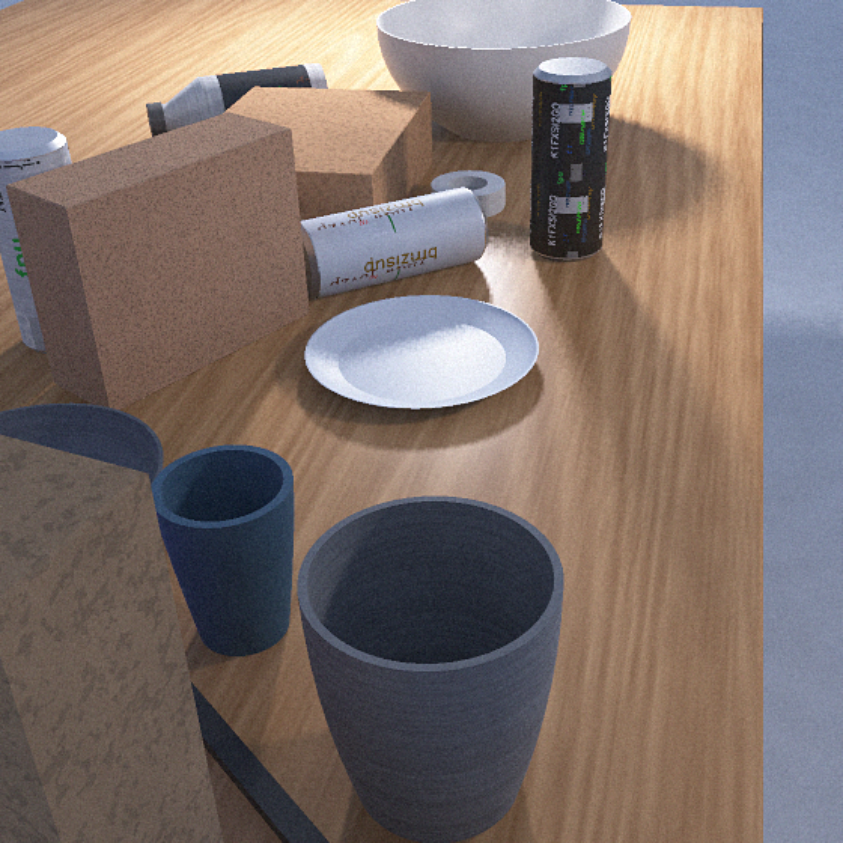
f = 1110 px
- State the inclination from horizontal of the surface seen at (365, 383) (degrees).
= 1
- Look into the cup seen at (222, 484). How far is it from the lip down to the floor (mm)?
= 72
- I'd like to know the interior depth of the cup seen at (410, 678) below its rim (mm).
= 95
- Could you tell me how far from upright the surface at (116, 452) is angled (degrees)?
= 37
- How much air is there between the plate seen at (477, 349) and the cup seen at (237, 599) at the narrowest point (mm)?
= 151
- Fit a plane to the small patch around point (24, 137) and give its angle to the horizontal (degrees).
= 0
